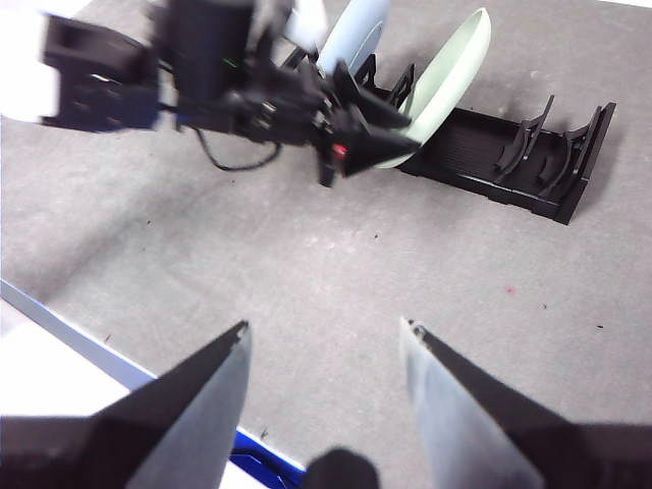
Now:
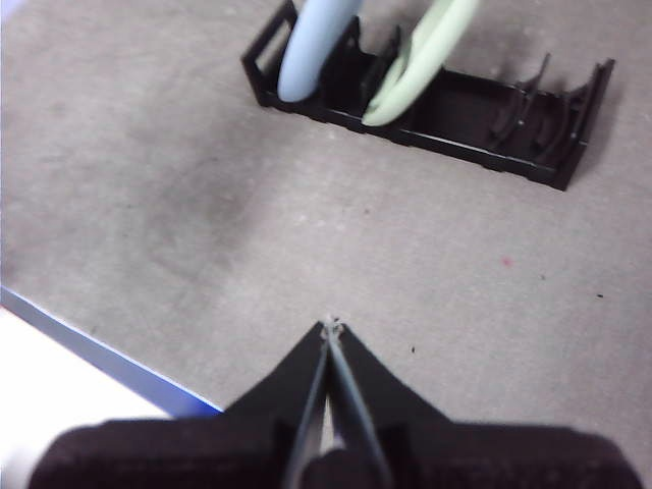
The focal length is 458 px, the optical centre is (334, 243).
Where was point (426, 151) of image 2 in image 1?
[434, 181]
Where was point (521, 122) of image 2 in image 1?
[525, 158]
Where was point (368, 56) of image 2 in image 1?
[383, 91]
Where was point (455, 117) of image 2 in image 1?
[464, 151]
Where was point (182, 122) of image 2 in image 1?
[204, 145]
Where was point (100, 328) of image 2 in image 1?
[114, 337]
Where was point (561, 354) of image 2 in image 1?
[561, 381]
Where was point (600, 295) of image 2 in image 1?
[600, 326]
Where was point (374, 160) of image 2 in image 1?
[385, 188]
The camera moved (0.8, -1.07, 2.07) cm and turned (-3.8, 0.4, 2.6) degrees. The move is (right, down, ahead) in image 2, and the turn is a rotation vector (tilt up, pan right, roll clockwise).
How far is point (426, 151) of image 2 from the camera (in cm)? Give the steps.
In image 1: (434, 181)
Lens distortion: small
Without the rotation = (434, 181) rotated by (3.8, -0.4, -2.6) degrees = (428, 145)
Disparity in y = 145 − 151 = -6 px, too small to triangulate
Depth ≈ 54.7 cm
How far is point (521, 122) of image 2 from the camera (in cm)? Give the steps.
In image 1: (525, 158)
Lens distortion: small
Without the rotation = (525, 158) rotated by (3.8, -0.4, -2.6) degrees = (519, 118)
Disparity in y = 118 − 122 = -4 px, too small to triangulate
Depth ≈ 50.8 cm
